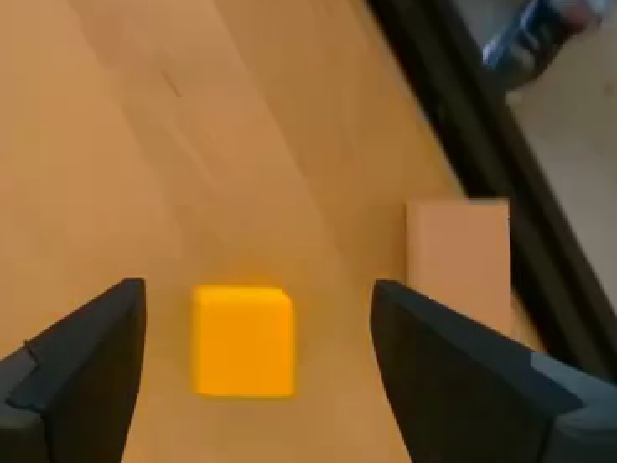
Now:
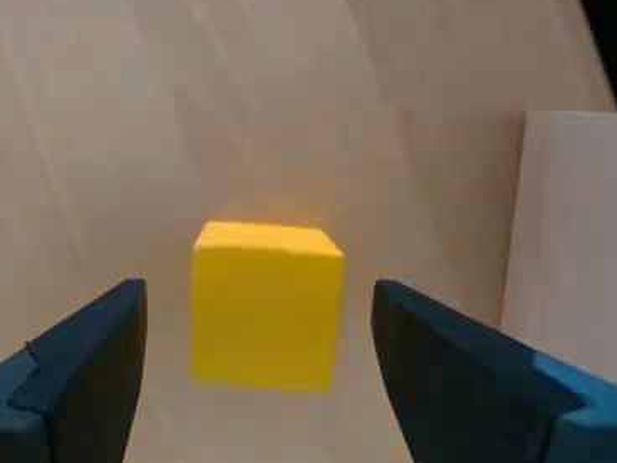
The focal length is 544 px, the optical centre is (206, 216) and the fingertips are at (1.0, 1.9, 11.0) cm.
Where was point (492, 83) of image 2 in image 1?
[381, 184]
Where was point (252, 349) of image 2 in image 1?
[233, 370]
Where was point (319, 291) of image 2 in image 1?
[278, 329]
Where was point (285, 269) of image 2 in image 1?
[254, 315]
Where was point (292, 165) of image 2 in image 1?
[251, 244]
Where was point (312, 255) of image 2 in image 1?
[268, 304]
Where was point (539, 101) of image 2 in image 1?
[413, 194]
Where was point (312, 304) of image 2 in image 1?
[274, 338]
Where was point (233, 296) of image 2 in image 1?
[217, 332]
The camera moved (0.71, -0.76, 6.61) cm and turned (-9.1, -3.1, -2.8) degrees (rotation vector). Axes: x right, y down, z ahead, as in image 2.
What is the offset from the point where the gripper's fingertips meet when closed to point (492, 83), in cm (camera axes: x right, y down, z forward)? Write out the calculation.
Match in image 1: (381, 184)
Lens distortion: small
With the camera's turn undone = (381, 184) rotated by (9.1, 3.1, 2.8) degrees = (422, 104)
Disparity in x = 422 − 492 = -70 px
Pixels from centre = 422 − 206 = 216 px
Depth = (focal length × move right − pixels from centre × move ahead) ÷ disparity = (544 × 0.71 − 216 × 6.61) ÷ (-70) = (386.24 − 1427.76) ÷ (-70) = -1041.52 ÷ (-70) = 14.9 cm
Right of the camera = (x − centre x) × depth ÷ focal length = (492 − 206) × 14.9 ÷ 544 = 7.8 cm
Down from the camera = (y − centre y) × depth ÷ focal length = (83 − 216) × 14.9 ÷ 544 = -3.6 cm
From the fingertips = (right, down, depth) − fingertips = (7.8, -3.6, 14.9) − (1.0, 1.9, 11.0) = (6.8, -5.5, 3.9) cm
Would the fingertips close on that exact spot? no
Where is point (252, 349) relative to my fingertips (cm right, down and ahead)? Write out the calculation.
Match in image 1: (233, 370)
Lens distortion: small
With the camera's turn undone = (233, 370) rotated by (9.1, 3.1, 2.8) degrees = (256, 282)
Disparity in y = 282 − 349 = -67 px
Pixels from centre = 282 − 216 = 66 px
Depth = (focal length × move down − pixels from centre × move ahead) ÷ disparity = (544 × (-0.76) − 66 × 6.61) ÷ (-67) = (-413.44 − 436.26) ÷ (-67) = -849.7 ÷ (-67) = 12.7 cm
Right of the camera = (x − centre x) × depth ÷ focal length = (252 − 206) × 12.7 ÷ 544 = 1.1 cm
Down from the camera = (y − centre y) × depth ÷ focal length = (349 − 216) × 12.7 ÷ 544 = 3.1 cm
From the fingertips = (right, down, depth) − fingertips = (1.1, 3.1, 12.7) − (1.0, 1.9, 11.0) = (0.1, 1.2, 1.7) cm
Would the fingertips close on that exact spot? maybe
